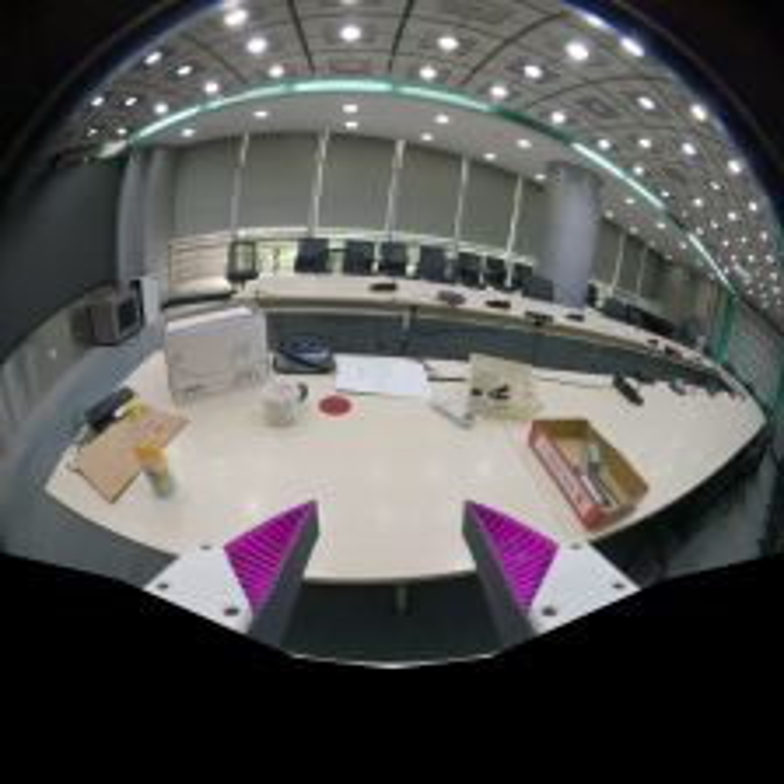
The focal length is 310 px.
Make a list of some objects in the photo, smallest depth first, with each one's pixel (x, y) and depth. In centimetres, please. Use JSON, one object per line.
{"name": "yellow glue bottle", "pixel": [145, 446], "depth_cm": 41.1}
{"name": "open cardboard box", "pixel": [554, 442], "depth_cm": 68.3}
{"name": "white mug", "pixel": [281, 400], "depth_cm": 70.4}
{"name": "white cardboard box", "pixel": [222, 348], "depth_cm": 75.0}
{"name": "red round coaster", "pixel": [337, 404], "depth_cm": 85.4}
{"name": "white remote control", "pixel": [439, 404], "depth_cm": 87.1}
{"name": "open cardboard box", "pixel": [523, 400], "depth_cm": 92.3}
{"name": "white paper sheet", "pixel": [369, 376], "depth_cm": 99.9}
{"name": "black office chair", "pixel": [614, 309], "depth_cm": 331.0}
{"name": "black office chair", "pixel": [530, 285], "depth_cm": 346.3}
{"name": "black office chair", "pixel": [243, 257], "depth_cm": 434.3}
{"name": "black office chair", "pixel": [358, 260], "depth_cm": 446.4}
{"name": "black office chair", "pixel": [316, 250], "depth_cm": 455.1}
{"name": "black office chair", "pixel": [432, 264], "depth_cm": 511.3}
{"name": "black office chair", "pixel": [393, 260], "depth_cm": 513.8}
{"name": "black office chair", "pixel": [470, 267], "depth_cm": 542.8}
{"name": "black office chair", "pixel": [495, 274], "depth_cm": 581.5}
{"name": "black office chair", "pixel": [519, 274], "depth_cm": 598.0}

